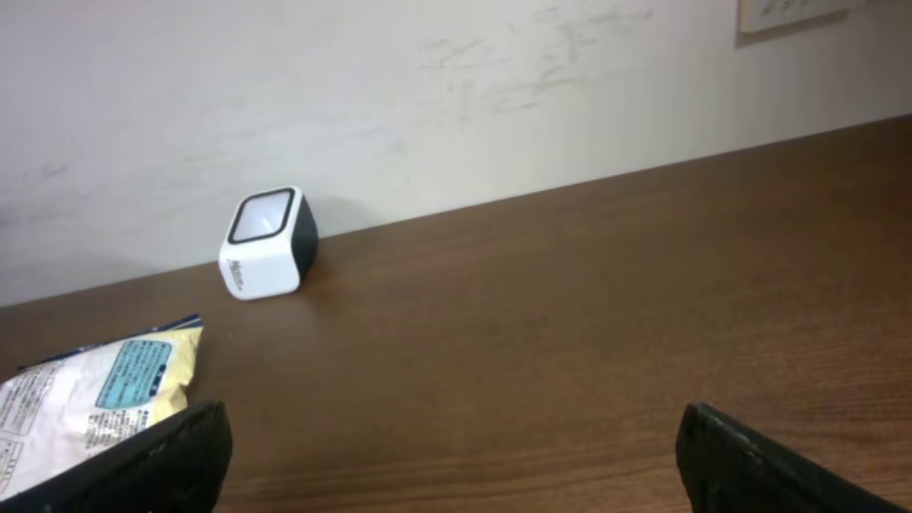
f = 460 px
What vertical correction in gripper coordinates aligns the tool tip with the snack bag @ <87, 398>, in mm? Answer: 158 millimeters down
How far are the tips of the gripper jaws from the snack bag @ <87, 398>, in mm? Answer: about 355 millimeters
